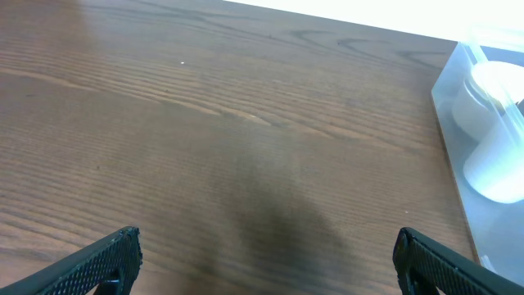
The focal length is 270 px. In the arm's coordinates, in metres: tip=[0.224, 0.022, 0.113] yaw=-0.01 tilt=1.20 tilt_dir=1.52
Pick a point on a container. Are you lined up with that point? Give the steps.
Container: pixel (477, 93)
Spot straight below the gripper: below the picture
Error right in the picture ~ 0.223 m
Error up in the picture ~ 0.184 m
Picture right, in the arm's axes = (cos(yaw), sin(yaw)) = (cos(-0.01), sin(-0.01)) = (1.000, -0.010)
Picture up, in the arm's axes = (-sin(yaw), cos(yaw)) = (0.010, 1.000)
Move = error right * picture right + error up * picture up = 0.223 * (1.000, -0.010) + 0.184 * (0.010, 1.000) = (0.225, 0.182) m
New position = tip + move = (0.224, 0.022) + (0.225, 0.182) = (0.449, 0.204) m
Distance to move = sqrt(0.225**2 + 0.182**2) = 0.289 m
Lined up (within 0.02 m)? 0.289 >= 0.02, so no
